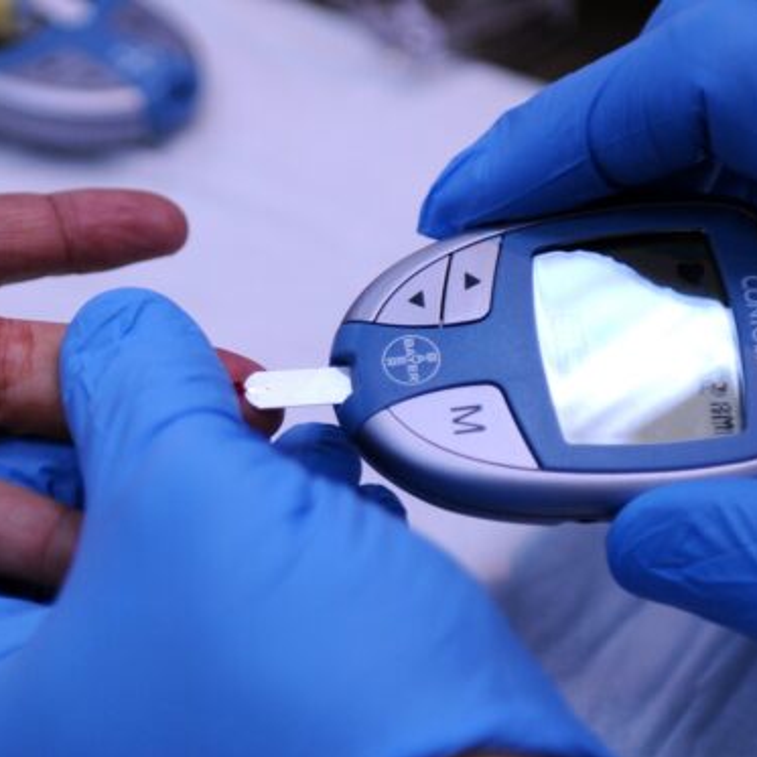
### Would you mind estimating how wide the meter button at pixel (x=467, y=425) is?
1.1 centimeters

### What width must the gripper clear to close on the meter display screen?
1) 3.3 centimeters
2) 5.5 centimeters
1) 3.3 centimeters

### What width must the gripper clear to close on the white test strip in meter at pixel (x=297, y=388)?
0.6 centimeters

